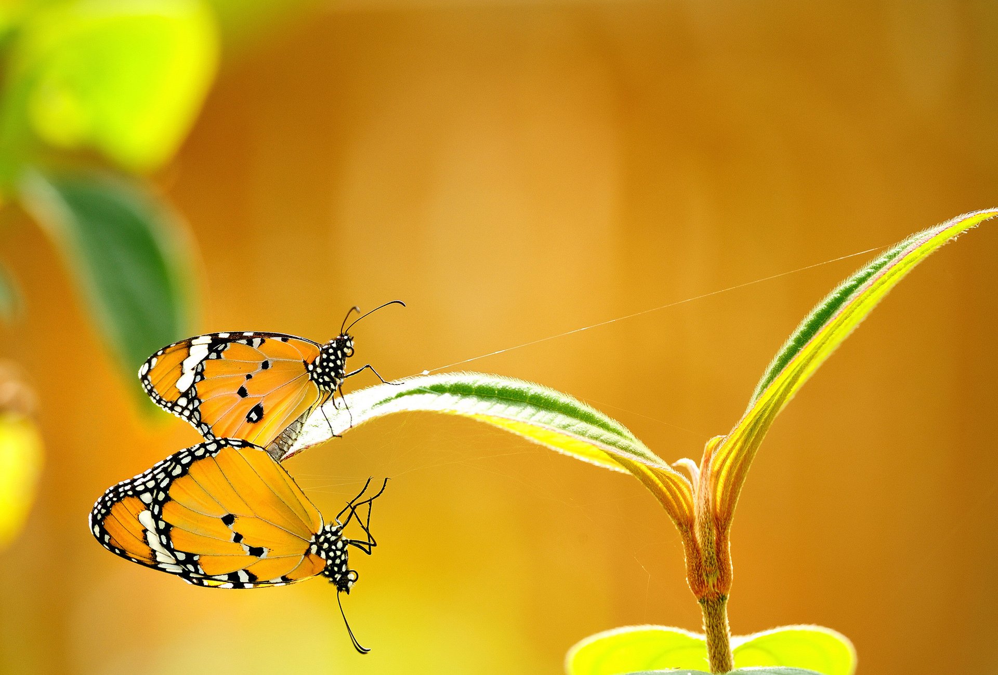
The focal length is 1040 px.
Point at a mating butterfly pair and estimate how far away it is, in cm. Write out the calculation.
Location: (237, 468)
Edge pixels: (204, 584), (273, 333)
Size in the image = √((273 - 204)² + (584 - 333)²) = 260 px
Actual size ≈ 4.1 cm
Distance = focal length · actual size / size in the image = 1040 · 4.1 / 260 = 16.4 cm
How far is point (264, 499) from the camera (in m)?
0.158
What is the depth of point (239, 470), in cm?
15.3
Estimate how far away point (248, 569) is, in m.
0.165
